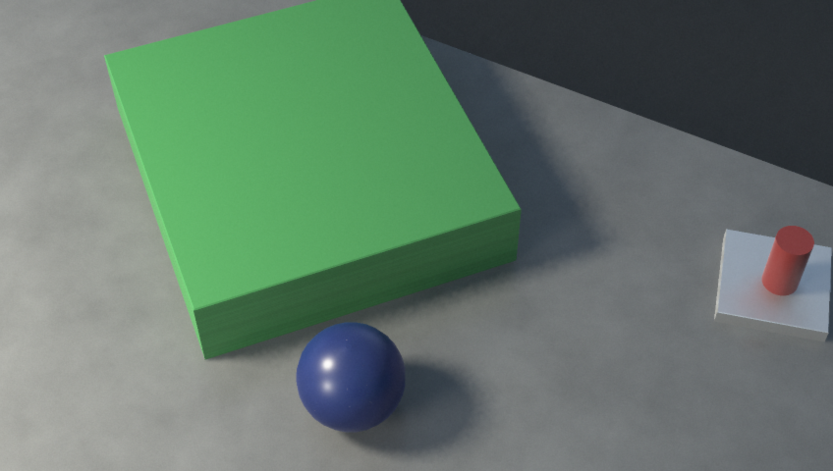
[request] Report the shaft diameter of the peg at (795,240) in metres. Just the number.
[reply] 0.024
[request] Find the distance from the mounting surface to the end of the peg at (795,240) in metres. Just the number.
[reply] 0.044
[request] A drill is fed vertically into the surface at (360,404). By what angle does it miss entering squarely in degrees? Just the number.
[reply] 63
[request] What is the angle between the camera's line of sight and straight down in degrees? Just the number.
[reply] 38
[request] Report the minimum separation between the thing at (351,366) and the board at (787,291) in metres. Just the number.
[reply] 0.213
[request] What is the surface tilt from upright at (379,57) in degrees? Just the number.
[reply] 90
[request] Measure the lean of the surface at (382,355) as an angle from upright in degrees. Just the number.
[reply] 53
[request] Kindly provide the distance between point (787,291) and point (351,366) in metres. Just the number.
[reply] 0.300
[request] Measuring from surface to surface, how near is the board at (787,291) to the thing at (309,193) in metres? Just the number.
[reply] 0.136
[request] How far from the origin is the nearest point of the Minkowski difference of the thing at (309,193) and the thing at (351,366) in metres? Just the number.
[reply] 0.033
